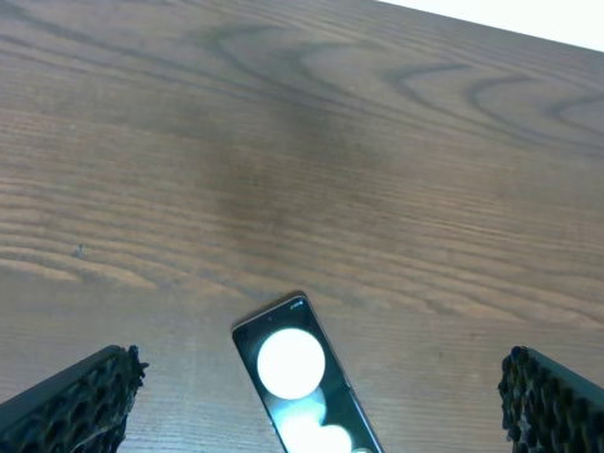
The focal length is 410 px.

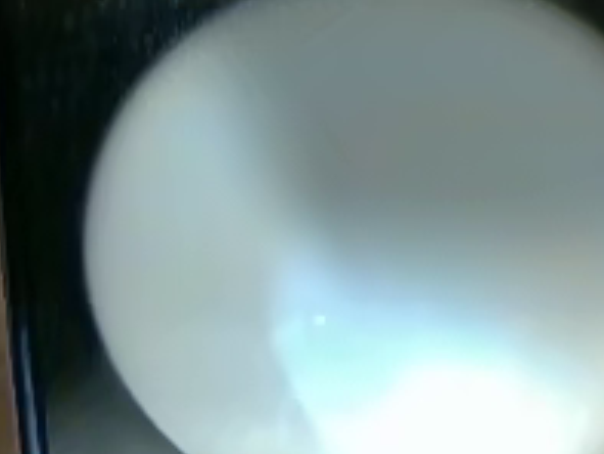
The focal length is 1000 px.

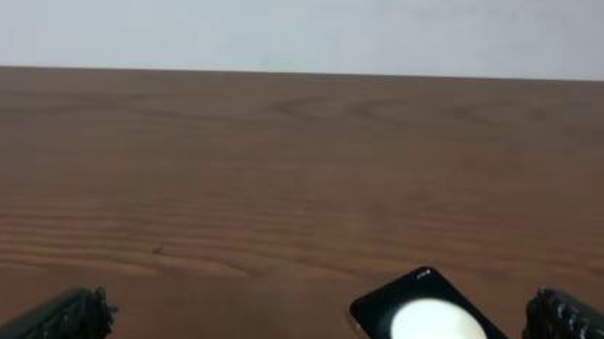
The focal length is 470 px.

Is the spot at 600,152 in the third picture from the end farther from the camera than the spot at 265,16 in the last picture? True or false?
false
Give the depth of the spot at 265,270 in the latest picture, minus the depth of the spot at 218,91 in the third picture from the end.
-3.0 inches
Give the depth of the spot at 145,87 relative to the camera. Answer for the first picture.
15.5 inches
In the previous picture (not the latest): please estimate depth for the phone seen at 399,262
3.4 inches
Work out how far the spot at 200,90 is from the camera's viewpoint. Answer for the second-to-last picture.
3.2 inches
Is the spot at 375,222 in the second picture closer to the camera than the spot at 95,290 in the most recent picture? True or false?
true
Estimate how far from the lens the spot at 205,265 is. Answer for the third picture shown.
13.0 inches
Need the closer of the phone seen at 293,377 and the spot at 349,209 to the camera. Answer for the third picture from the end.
the phone seen at 293,377
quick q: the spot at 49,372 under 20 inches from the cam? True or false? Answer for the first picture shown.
true
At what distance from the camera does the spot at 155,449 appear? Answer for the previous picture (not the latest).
3.8 inches
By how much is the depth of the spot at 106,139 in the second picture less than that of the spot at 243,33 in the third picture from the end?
13.5 inches
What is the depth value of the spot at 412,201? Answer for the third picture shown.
15.4 inches
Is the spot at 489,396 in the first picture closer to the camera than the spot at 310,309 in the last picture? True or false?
false
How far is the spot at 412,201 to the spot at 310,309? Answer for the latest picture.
5.5 inches
